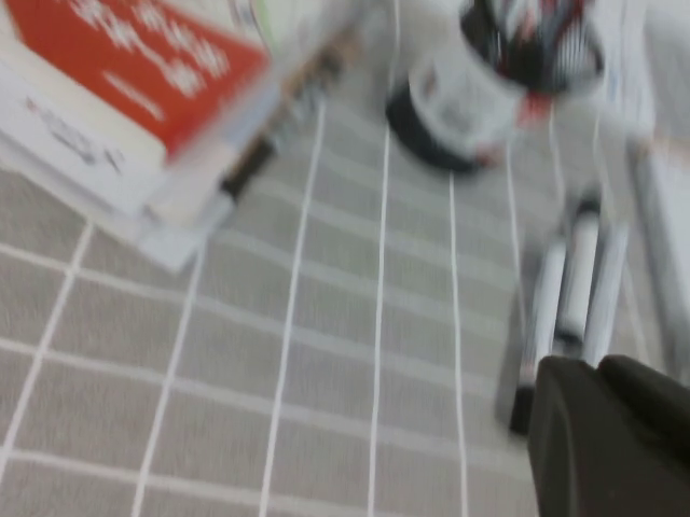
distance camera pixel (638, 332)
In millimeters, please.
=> The camera sees pixel (638, 332) at a depth of 412 mm.
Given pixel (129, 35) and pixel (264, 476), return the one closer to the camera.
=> For pixel (129, 35) versus pixel (264, 476), closer to the camera is pixel (264, 476).
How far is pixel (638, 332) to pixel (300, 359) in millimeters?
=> The segment joining pixel (638, 332) and pixel (300, 359) has a length of 236 mm.
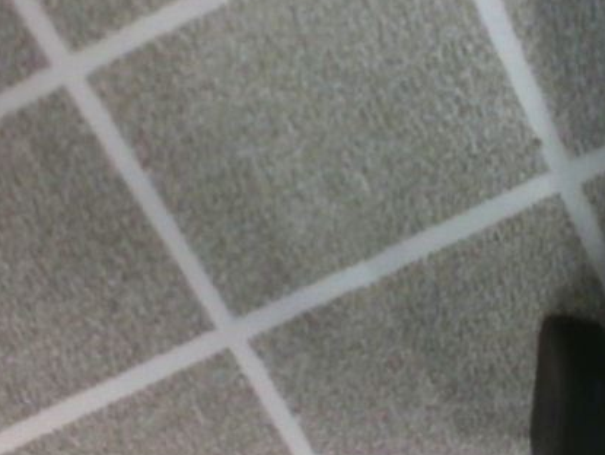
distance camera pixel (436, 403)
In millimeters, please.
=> The camera sees pixel (436, 403) at a depth of 116 mm.
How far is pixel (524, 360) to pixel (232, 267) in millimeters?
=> The segment joining pixel (524, 360) and pixel (232, 267) has a length of 39 mm.
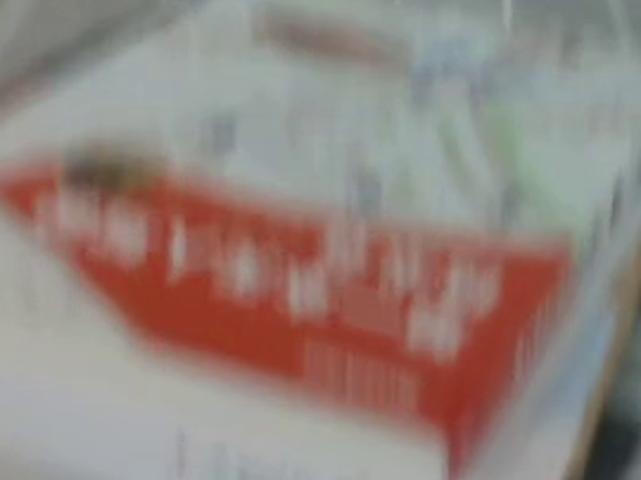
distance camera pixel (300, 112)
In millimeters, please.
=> The camera sees pixel (300, 112) at a depth of 440 mm.
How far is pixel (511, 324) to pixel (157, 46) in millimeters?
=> The segment joining pixel (511, 324) and pixel (157, 46) has a length of 182 mm.
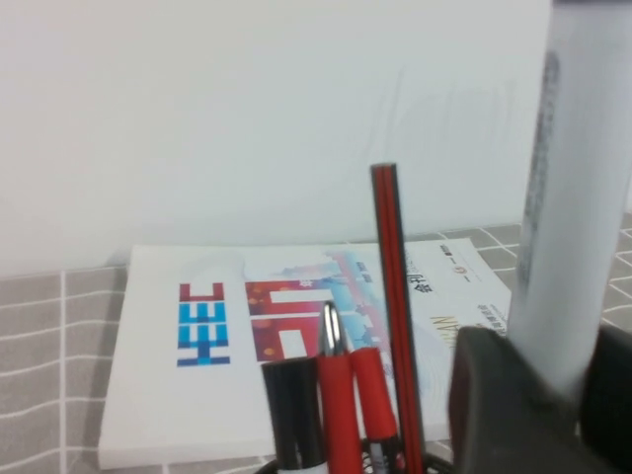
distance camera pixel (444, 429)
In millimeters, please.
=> The camera sees pixel (444, 429) at a depth of 345 mm.
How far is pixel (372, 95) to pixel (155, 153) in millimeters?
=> The segment joining pixel (372, 95) and pixel (155, 153) has a length of 177 mm.
